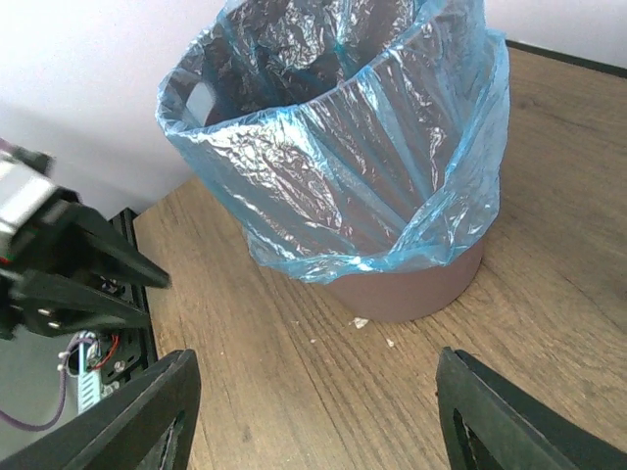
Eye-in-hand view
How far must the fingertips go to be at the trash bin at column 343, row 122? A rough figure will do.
13 cm.
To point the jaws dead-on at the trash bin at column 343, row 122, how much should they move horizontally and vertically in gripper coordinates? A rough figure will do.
Right by 1 cm, then up by 4 cm.
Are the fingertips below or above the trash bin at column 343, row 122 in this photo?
Below.
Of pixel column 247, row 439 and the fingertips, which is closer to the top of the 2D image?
The fingertips.
